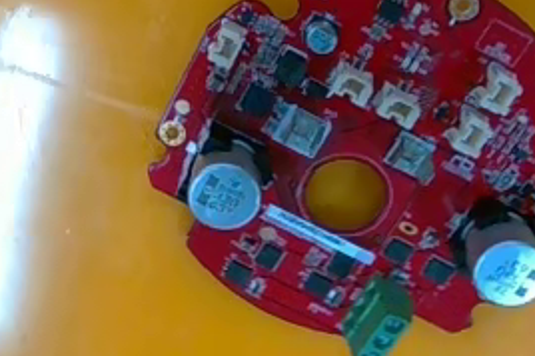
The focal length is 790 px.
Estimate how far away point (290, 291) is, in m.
0.191
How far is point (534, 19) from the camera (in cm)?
17.7
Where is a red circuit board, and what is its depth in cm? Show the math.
Pixel: (434, 49)
Edge pixels: (216, 20), (461, 225)
Span in pixels = √((461 - 216)² + (225 - 20)²) = 319 px
Actual span ≈ 7.3 cm
Depth = focal length × actual span / span in pixels = 790 × 7.3 / 319 = 18.1 cm
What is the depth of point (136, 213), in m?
0.194
